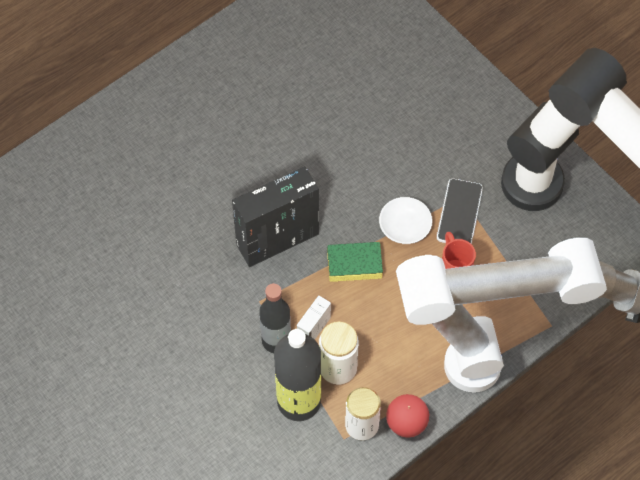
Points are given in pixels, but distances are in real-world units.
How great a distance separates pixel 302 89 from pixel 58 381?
847mm

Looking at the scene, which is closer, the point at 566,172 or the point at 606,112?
the point at 606,112

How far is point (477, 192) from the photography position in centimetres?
343.6

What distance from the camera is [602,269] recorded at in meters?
3.018

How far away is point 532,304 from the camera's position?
332.4 cm

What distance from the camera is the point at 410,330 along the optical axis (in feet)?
10.816

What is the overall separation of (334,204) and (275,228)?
0.206 m

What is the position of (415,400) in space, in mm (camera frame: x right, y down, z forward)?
(186, 312, 3149)

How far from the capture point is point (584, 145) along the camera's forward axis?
14.027 ft

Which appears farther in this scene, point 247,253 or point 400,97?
point 400,97

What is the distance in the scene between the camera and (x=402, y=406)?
10.298ft

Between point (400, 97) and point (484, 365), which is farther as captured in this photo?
point (400, 97)

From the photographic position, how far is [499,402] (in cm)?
394.0

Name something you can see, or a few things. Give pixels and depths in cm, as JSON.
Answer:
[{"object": "bowl", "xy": [405, 220], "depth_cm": 341.0}, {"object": "sponge", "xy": [354, 261], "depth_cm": 333.5}]

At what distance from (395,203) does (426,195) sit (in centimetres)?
7.6

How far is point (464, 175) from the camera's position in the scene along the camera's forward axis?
3.465 meters

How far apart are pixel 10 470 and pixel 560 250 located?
3.762 feet

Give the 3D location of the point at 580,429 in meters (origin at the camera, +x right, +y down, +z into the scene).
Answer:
(0.629, 0.458, 3.907)
